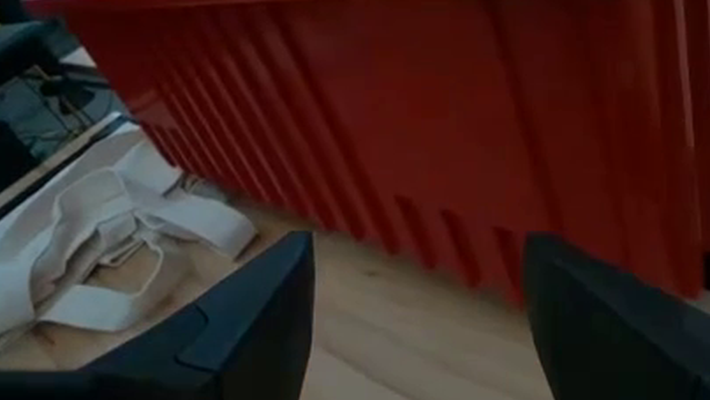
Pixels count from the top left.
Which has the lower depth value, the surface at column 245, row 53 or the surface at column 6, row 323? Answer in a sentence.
In the comparison between the surface at column 245, row 53 and the surface at column 6, row 323, the closer to the camera is the surface at column 245, row 53.
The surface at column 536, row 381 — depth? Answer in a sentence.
From the viewpoint of this photo, the surface at column 536, row 381 is 31 centimeters away.
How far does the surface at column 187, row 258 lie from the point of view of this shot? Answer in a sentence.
The camera is separated from the surface at column 187, row 258 by 52 centimeters.
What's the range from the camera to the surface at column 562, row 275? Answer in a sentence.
Measured from the camera, the surface at column 562, row 275 is 9 centimeters away.
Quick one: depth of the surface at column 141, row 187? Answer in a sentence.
In this image, the depth of the surface at column 141, row 187 is roughly 60 centimeters.
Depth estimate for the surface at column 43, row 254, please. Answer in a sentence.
The surface at column 43, row 254 lies at roughly 54 centimeters from the camera.
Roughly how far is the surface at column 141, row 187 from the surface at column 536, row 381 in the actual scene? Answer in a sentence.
The 3D distance between the surface at column 141, row 187 and the surface at column 536, row 381 comes to 45 centimeters.
